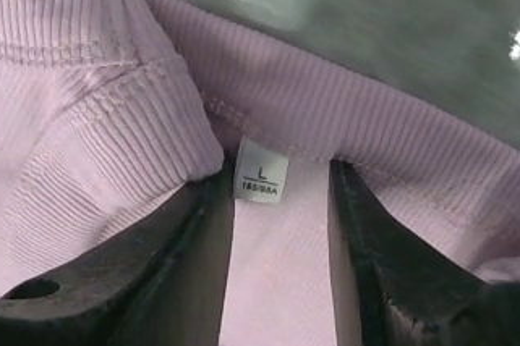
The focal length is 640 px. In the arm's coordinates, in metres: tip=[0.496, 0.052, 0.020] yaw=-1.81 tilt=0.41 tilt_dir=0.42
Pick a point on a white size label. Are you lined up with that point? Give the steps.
White size label: at (261, 170)
Spot straight below the gripper: (280, 169)
Error right in the image ≈ -0.005 m
Error up in the image ≈ -0.001 m
Image right, in the arm's axes = (cos(yaw), sin(yaw)) = (cos(-1.81), sin(-1.81)) = (-0.237, -0.972)
Image up, in the arm's axes = (-sin(yaw), cos(yaw)) = (0.972, -0.237)
Move = error right × image right + error up × image up = -0.005 × (-0.237, -0.972) + (-0.001) × (0.972, -0.237) = (0.000, 0.005) m
Target = tip + move = (0.496, 0.052) + (0.000, 0.005) = (0.496, 0.057) m
Length of the move = √(0.000² + 0.005²) = 0.005 m
Lined up (within 0.02 m)? 0.005 < 0.02, so yes
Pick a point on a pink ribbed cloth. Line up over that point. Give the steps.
Pink ribbed cloth: at (96, 91)
Spot straight below the gripper: (280, 169)
Error right in the image ≈ -0.035 m
Error up in the image ≈ 0.025 m
Image right, in the arm's axes = (cos(yaw), sin(yaw)) = (cos(-1.81), sin(-1.81)) = (-0.237, -0.972)
Image up, in the arm's axes = (-sin(yaw), cos(yaw)) = (0.972, -0.237)
Move = error right × image right + error up × image up = -0.035 × (-0.237, -0.972) + 0.025 × (0.972, -0.237) = (0.033, 0.028) m
Target = tip + move = (0.496, 0.052) + (0.033, 0.028) = (0.529, 0.080) m
Length of the move = √(0.033² + 0.028²) = 0.043 m
Already lined up (within 0.02 m)? 0.043 ≥ 0.02, so no
